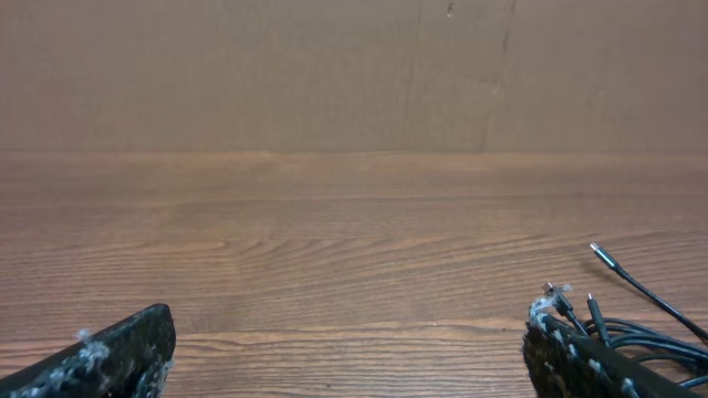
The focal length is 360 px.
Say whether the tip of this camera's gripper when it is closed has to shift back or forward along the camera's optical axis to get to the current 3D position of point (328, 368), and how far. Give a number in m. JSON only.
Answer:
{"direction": "forward", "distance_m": 0.172}

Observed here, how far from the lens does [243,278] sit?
0.35m

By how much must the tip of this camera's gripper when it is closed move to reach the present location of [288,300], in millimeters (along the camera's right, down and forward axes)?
(-59, 56, 228)

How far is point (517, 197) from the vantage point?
0.50 m

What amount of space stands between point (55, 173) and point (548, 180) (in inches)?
28.81

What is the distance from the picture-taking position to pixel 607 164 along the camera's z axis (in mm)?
615

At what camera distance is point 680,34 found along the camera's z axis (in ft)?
1.90

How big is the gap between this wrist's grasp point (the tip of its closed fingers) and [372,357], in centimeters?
20.2

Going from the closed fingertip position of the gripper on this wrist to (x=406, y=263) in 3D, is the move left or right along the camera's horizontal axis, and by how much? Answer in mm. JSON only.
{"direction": "right", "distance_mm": 54}

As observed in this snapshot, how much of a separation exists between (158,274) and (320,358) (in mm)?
185

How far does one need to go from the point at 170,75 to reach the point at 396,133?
0.36 meters

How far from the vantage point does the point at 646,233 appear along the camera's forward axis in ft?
1.43

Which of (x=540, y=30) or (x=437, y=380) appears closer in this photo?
(x=437, y=380)

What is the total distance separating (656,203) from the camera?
0.50 metres

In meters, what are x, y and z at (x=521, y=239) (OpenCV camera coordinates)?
(0.194, 0.046, 0.417)

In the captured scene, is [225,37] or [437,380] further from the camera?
[225,37]

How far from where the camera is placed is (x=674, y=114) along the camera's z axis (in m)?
0.65

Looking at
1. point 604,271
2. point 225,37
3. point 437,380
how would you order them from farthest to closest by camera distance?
1. point 225,37
2. point 604,271
3. point 437,380

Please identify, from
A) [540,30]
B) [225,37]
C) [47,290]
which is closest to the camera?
[47,290]

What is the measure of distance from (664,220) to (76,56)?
83.7 centimetres

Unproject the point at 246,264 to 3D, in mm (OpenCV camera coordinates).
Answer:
(-110, 65, 362)

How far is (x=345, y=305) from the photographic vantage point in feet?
1.05

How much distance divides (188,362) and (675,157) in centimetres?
83.3

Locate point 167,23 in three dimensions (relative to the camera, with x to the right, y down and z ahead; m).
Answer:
(-0.264, -0.248, 0.501)

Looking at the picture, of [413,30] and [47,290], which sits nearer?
[47,290]

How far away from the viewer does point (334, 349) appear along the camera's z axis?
0.922ft

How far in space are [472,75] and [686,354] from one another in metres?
0.45
